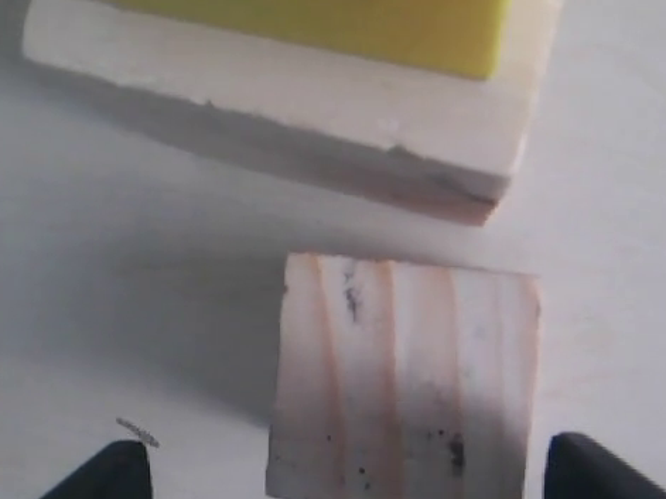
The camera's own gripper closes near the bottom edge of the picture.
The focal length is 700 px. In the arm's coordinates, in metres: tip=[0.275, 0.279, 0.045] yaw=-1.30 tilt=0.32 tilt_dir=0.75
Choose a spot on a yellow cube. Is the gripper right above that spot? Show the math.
Yellow cube: pixel (434, 26)
Going straight down, the gripper lands at: (358, 463)
Gap right in the picture ≈ 0.012 m
Gap up in the picture ≈ 0.068 m
Picture right, in the arm's axes = (cos(yaw), sin(yaw)) = (cos(-1.30), sin(-1.30)) = (0.267, -0.964)
Picture up, in the arm's axes = (-sin(yaw), cos(yaw)) = (0.964, 0.267)
Move = gap right * picture right + gap up * picture up = 0.012 * (0.267, -0.964) + 0.068 * (0.964, 0.267) = (0.069, 0.007) m
Target = tip + move = (0.275, 0.279) + (0.069, 0.007) = (0.344, 0.286) m
Distance to move = sqrt(0.069^2 + 0.007^2) = 0.069 m
Lined up (within 0.02 m)? 0.069 >= 0.02, so no
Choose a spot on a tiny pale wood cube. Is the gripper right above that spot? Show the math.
Tiny pale wood cube: pixel (409, 361)
Going straight down, the gripper lands at: (358, 463)
Gap right in the picture ≈ 0.009 m
Gap up in the picture ≈ 0.020 m
Picture right, in the arm's axes = (cos(yaw), sin(yaw)) = (cos(-1.30), sin(-1.30)) = (0.267, -0.964)
Picture up, in the arm's axes = (-sin(yaw), cos(yaw)) = (0.964, 0.267)
Move = gap right * picture right + gap up * picture up = 0.009 * (0.267, -0.964) + 0.020 * (0.964, 0.267) = (0.022, -0.003) m
Target = tip + move = (0.275, 0.279) + (0.022, -0.003) = (0.297, 0.276) m
Distance to move = sqrt(0.022^2 + (-0.003)^2) = 0.022 m
Lined up (within 0.02 m)? 0.022 >= 0.02, so no
